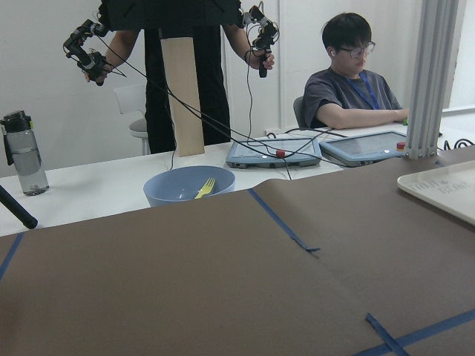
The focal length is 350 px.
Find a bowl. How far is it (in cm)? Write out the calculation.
Pixel: (179, 185)
Opposite edges: (144, 191), (234, 175)
Size in the image = sqrt((234 - 144)^2 + (191 - 175)^2) = 91 px
Actual size: about 19.4 cm
Depth = focal length * actual size / size in the image = 350 * 19.4 / 91 = 74.6 cm
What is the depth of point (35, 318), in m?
0.382
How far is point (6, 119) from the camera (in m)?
0.902
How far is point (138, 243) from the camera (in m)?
0.512
